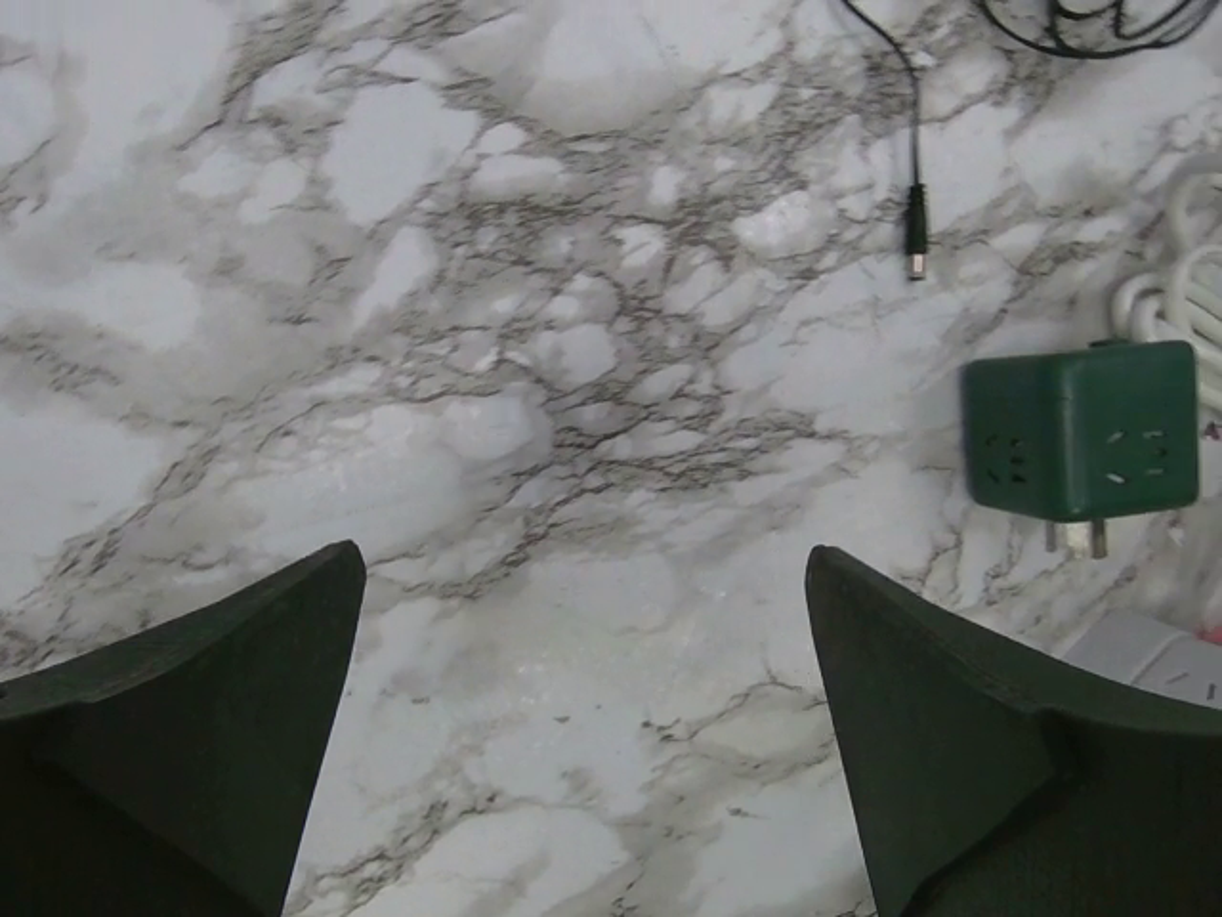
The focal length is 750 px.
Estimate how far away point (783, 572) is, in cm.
29.6
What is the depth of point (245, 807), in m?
0.102
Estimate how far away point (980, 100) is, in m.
0.289
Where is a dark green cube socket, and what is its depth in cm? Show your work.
Position in the image: (1083, 434)
Edges: (1075, 351), (1090, 519)
Span in pixels = sqrt((1090 - 1075)**2 + (519 - 351)**2) = 169 px
Real span ~ 5.6 cm
Depth = focal length * real span / span in pixels = 750 * 5.6 / 169 = 24.9 cm
